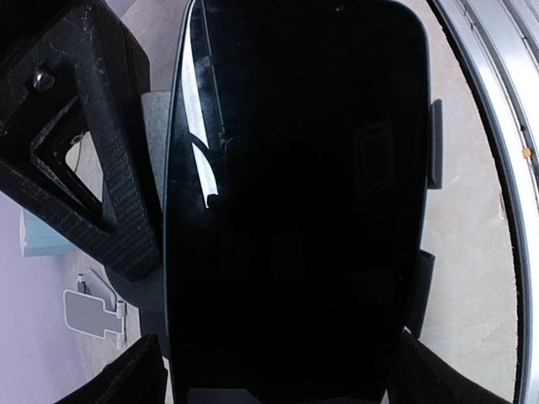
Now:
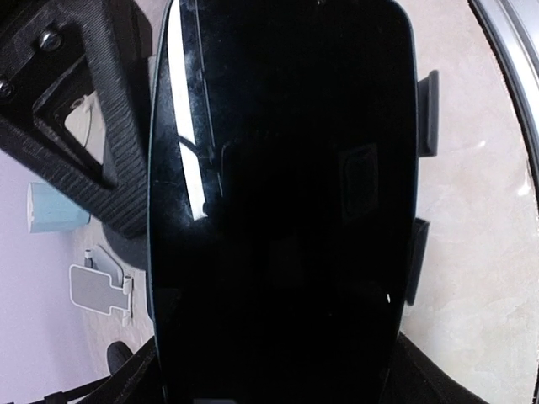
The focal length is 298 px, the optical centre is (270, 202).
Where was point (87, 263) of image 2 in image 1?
[80, 287]
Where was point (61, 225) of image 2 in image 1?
[54, 249]
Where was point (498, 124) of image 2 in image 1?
[472, 159]
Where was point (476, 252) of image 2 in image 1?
[450, 282]
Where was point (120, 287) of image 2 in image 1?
[114, 311]
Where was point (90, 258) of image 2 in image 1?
[83, 282]
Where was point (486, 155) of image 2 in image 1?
[460, 190]
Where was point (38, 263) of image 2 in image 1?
[31, 285]
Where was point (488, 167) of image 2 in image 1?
[461, 201]
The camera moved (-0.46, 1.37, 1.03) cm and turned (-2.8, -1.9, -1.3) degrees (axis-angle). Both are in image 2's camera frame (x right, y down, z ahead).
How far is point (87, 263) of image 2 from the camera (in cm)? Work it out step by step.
In image 1: (80, 287)
Lens distortion: too large to triangulate
Depth by eye ≈ 40.8 cm
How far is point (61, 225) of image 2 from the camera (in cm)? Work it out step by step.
In image 1: (54, 249)
Lens distortion: too large to triangulate
Depth by eye ≈ 41.0 cm
